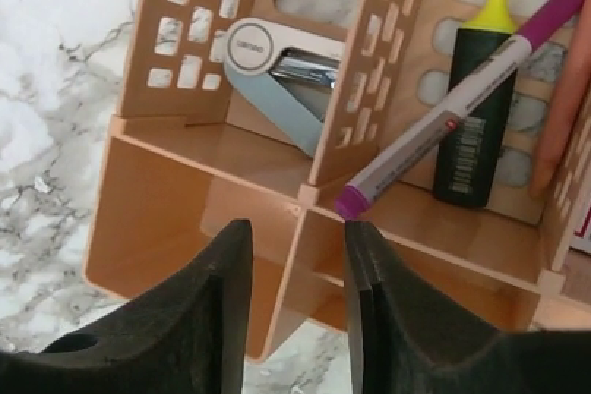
Increasing the gripper's distance from the purple cap seen at (566, 0) requires a lateral move to the left.
Side of the gripper the yellow cap seen at (492, 18) is on (as seen in the image): right
